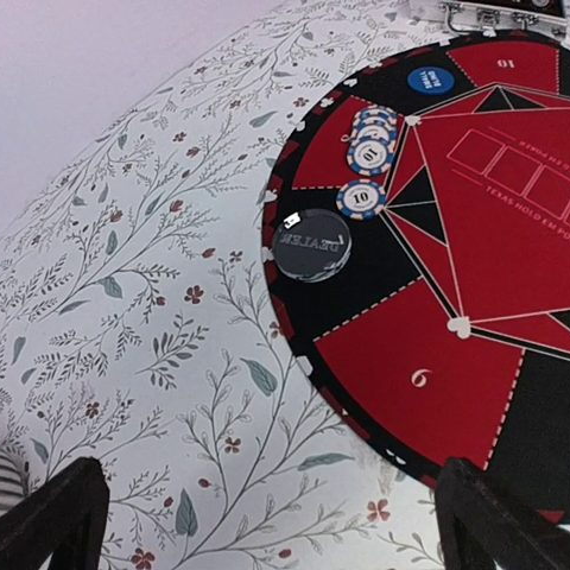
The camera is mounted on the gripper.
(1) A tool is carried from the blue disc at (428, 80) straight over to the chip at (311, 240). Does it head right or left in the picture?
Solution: left
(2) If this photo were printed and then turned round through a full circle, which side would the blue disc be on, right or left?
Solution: right
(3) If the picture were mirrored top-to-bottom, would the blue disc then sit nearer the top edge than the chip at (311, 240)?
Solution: no
